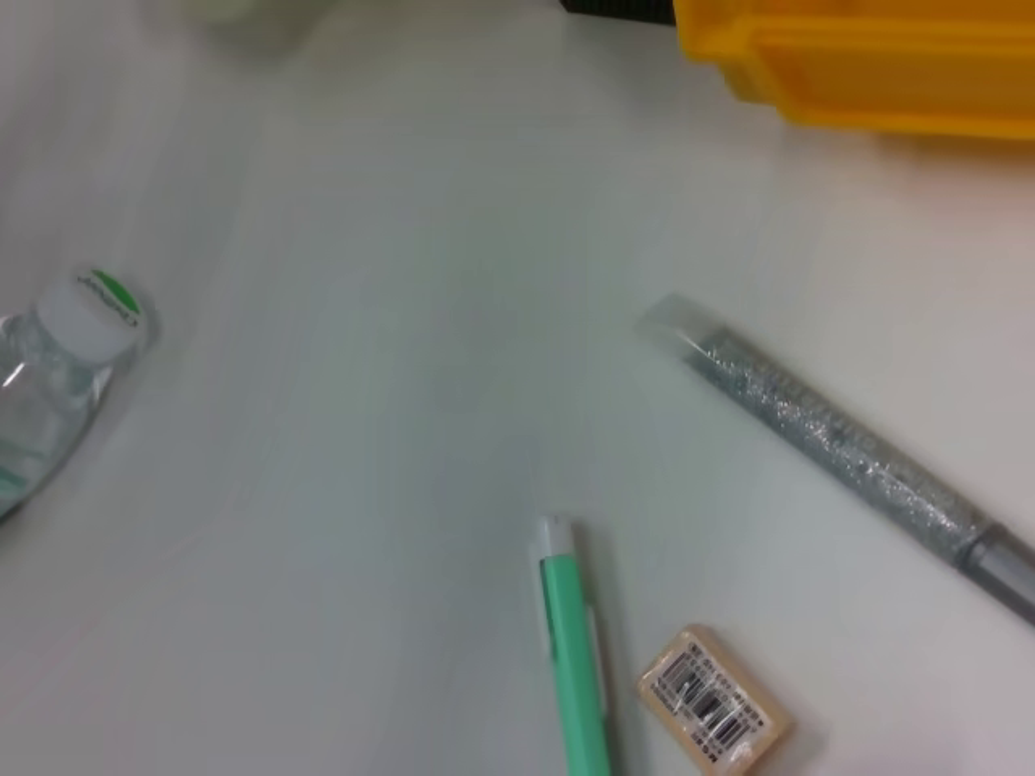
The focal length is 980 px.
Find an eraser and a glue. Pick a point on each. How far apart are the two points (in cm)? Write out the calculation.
Eraser: at (712, 713), depth ~ 22.7 cm
Glue: at (841, 443), depth ~ 22.7 cm
Gap in the image plane ~ 6.9 cm
Depth gap = 22.7 - 22.7 = 0.0 cm
Total distance = sqrt(gap in the image plane**2 + depth gap**2) = sqrt(6.9**2 + 0.0**2) = 6.9 cm
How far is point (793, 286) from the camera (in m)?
0.25
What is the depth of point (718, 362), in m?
0.25
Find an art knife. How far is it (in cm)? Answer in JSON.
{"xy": [574, 662], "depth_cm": 24.4}
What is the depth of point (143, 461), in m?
0.35
